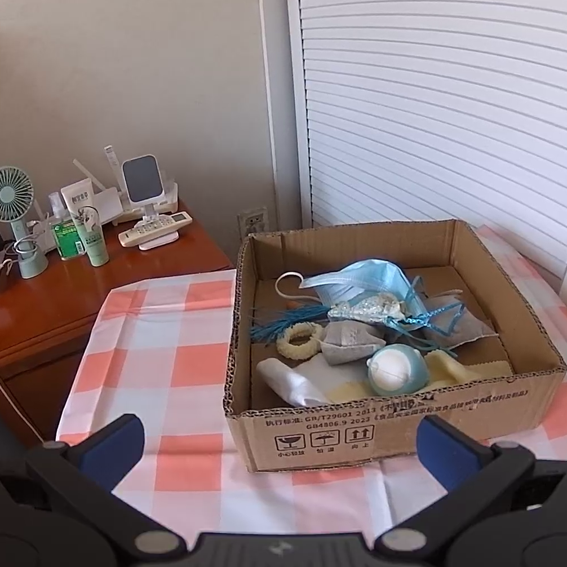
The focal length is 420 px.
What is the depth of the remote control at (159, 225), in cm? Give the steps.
Real span ≈ 13.5 cm
Edges: (119, 239), (189, 215)
Apparent span = sqrt((189 - 119)^2 + (239 - 215)^2) = 74 px
Distance from the camera = focal length * real span / apparent span = 420 * 13.5 / 74 = 76.6 cm
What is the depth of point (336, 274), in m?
0.412
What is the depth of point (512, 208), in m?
0.522
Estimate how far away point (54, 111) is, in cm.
71.9
